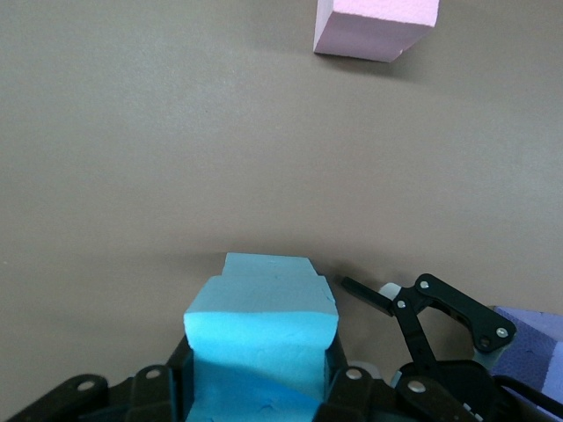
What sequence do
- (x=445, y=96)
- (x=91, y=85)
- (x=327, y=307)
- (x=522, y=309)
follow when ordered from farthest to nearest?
(x=522, y=309) > (x=445, y=96) > (x=91, y=85) > (x=327, y=307)

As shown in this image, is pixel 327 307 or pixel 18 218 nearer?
pixel 327 307

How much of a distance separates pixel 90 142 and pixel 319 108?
166mm

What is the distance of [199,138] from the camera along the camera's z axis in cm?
24.6

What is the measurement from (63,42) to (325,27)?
177mm

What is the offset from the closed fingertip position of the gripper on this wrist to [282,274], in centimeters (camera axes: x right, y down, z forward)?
(0.9, -2.6, 4.2)

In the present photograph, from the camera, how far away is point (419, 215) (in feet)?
0.874

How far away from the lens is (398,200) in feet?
0.864

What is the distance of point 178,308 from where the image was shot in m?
0.261

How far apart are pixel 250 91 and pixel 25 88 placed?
154 millimetres

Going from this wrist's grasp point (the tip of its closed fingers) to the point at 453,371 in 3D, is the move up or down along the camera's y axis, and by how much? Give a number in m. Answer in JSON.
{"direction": "down", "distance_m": 0.022}

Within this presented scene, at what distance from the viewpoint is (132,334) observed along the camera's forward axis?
0.856 ft

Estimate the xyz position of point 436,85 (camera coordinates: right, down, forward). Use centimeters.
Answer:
(11.4, -9.7, 25.4)

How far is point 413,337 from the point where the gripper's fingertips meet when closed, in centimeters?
9.1

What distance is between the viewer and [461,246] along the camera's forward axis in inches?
10.73

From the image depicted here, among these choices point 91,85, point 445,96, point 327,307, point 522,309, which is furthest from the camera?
point 522,309

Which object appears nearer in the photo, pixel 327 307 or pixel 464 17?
pixel 327 307

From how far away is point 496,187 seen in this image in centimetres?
26.8

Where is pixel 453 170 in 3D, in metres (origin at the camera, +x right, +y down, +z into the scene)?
(0.132, -0.035, 0.264)

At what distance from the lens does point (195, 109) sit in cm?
24.3

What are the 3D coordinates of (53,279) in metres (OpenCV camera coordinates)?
(-0.171, 0.048, 0.251)

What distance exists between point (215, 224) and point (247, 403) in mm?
141

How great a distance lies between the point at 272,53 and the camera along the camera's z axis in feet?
0.793

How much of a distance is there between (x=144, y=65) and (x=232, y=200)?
11.2 cm

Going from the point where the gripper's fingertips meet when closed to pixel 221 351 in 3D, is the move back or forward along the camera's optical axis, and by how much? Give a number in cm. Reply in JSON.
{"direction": "back", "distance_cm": 2.8}

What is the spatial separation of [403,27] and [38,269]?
0.294 m
